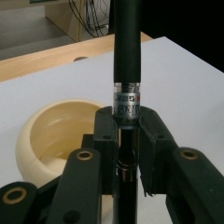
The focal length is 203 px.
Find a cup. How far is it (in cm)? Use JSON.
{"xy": [44, 139], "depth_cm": 19.4}
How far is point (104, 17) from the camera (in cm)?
192.9
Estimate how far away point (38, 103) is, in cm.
32.8
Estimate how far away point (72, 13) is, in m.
1.626
